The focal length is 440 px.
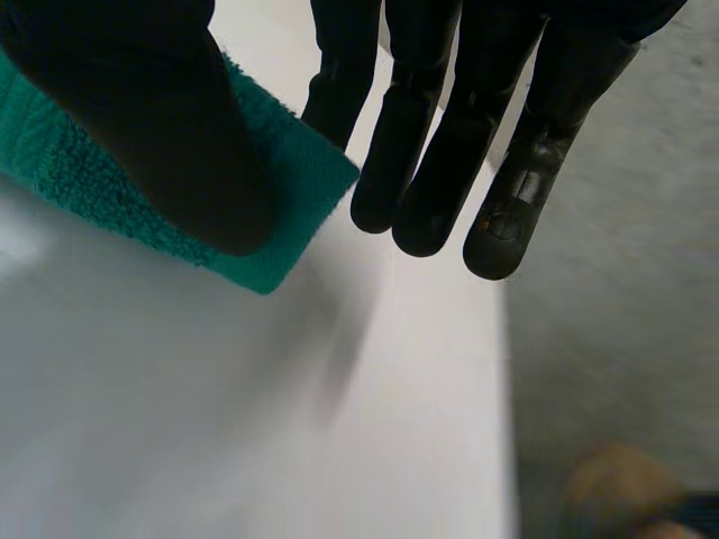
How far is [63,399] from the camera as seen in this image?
0.119m

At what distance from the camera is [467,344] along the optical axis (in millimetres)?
298

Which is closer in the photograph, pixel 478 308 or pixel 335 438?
pixel 335 438

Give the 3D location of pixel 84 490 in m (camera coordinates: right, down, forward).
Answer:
(-0.070, 0.058, 0.113)

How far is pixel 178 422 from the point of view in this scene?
13.8cm

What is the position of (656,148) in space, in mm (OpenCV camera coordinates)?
(385, -150, 561)

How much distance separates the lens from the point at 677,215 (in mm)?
597

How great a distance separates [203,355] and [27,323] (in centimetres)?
5.3

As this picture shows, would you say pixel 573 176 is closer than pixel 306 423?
No

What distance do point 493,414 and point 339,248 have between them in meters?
0.147

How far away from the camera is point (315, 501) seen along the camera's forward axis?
0.522 feet

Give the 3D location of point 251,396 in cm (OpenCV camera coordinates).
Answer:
(-3.8, 4.8, 16.0)

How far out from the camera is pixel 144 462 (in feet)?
0.413

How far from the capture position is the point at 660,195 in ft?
1.940

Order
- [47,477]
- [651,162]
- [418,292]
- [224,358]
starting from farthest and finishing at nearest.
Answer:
[651,162] > [418,292] > [224,358] > [47,477]

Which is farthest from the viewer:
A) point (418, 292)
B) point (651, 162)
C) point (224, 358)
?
point (651, 162)

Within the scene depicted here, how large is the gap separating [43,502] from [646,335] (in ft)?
2.679

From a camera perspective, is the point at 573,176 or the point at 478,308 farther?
the point at 573,176

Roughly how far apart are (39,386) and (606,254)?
2.328 feet

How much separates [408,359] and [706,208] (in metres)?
0.569

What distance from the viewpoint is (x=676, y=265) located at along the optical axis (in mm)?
635

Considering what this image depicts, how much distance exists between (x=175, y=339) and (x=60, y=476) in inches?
1.98

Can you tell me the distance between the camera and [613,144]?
571 millimetres
